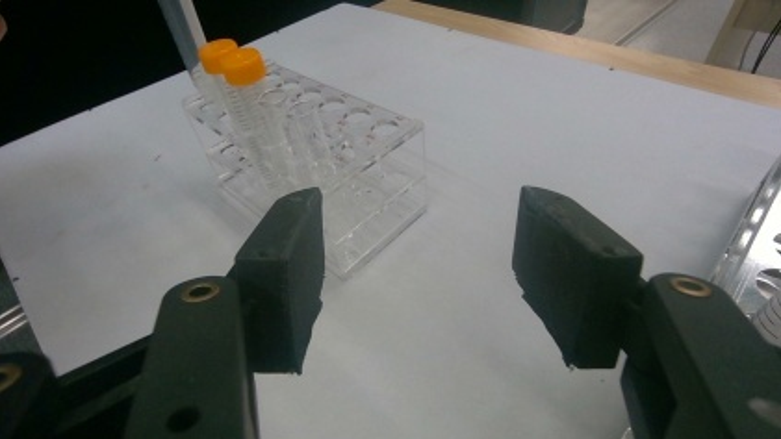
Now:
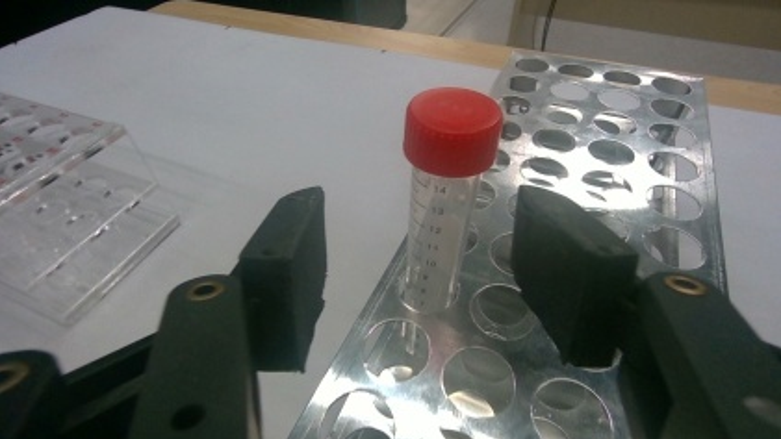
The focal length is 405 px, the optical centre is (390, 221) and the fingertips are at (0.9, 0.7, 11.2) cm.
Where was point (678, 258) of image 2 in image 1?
out of view
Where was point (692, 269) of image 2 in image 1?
out of view
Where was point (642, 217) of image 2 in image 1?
out of view
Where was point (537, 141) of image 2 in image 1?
out of view
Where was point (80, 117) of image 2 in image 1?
[384, 110]
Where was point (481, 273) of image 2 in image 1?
out of view
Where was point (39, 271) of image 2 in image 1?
[341, 236]
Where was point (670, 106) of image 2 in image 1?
out of view
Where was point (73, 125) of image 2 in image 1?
[378, 116]
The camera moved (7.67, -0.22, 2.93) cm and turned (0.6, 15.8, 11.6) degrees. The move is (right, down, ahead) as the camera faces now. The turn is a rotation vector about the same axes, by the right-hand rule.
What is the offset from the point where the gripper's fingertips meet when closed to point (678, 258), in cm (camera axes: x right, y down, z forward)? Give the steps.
In image 1: out of view, so can't triangulate
Depth ≈ 13.4 cm
Right of the camera = (x − centre x) × depth / focal length = (678 − 390) × 13.4 / 405 = 9.5 cm
Down from the camera = (y − centre y) × depth / focal length = (258 − 221) × 13.4 / 405 = 1.2 cm
From the fingertips = (right, down, depth) − fingertips = (9.5, 1.2, 13.4) − (0.9, 0.7, 11.2) = (8.6, 0.5, 2.2) cm
If I closed now, would that point be between the fingertips? no
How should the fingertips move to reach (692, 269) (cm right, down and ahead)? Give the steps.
In image 1: out of view, so can't triangulate
Depth ≈ 12.9 cm
Right of the camera = (x − centre x) × depth / focal length = (692 − 390) × 12.9 / 405 = 9.6 cm
Down from the camera = (y − centre y) × depth / focal length = (269 − 221) × 12.9 / 405 = 1.5 cm
From the fingertips = (right, down, depth) − fingertips = (9.6, 1.5, 12.9) − (0.9, 0.7, 11.2) = (8.7, 0.8, 1.7) cm
If I closed now, would that point be between the fingertips? no
